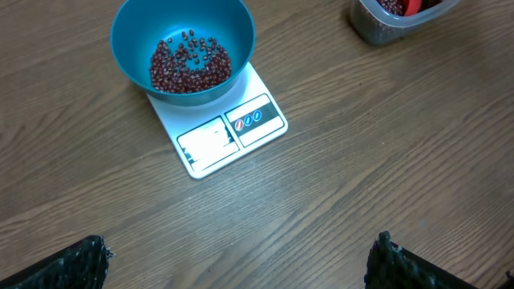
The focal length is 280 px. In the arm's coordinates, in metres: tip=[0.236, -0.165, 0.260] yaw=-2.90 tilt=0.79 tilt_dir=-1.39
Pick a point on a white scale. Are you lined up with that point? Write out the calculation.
White scale: pixel (217, 130)
Where the gripper would land, going straight down: (228, 249)
Error right in the picture ≈ -0.018 m
Error up in the picture ≈ 0.152 m
Picture right, in the arm's axes = (cos(yaw), sin(yaw)) = (cos(-2.90), sin(-2.90)) = (-0.971, -0.239)
Picture up, in the arm's axes = (-sin(yaw), cos(yaw)) = (0.239, -0.971)
Move = error right * picture right + error up * picture up = -0.018 * (-0.971, -0.239) + 0.152 * (0.239, -0.971) = (0.054, -0.143) m
Target = tip + move = (0.236, -0.165) + (0.054, -0.143) = (0.290, -0.308) m
Distance to move = sqrt(0.054^2 + (-0.143)^2) = 0.153 m
Lined up (within 0.02 m)? 0.153 >= 0.02, so no
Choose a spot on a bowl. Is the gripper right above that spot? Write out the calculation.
Bowl: pixel (151, 20)
Where the gripper would land, going straight down: (228, 249)
Error right in the picture ≈ -0.111 m
Error up in the picture ≈ 0.287 m
Picture right, in the arm's axes = (cos(yaw), sin(yaw)) = (cos(-2.90), sin(-2.90)) = (-0.971, -0.239)
Picture up, in the arm's axes = (-sin(yaw), cos(yaw)) = (0.239, -0.971)
Move = error right * picture right + error up * picture up = -0.111 * (-0.971, -0.239) + 0.287 * (0.239, -0.971) = (0.176, -0.252) m
Target = tip + move = (0.236, -0.165) + (0.176, -0.252) = (0.412, -0.417) m
Distance to move = sqrt(0.176^2 + (-0.252)^2) = 0.307 m
Lined up (within 0.02 m)? 0.307 >= 0.02, so no
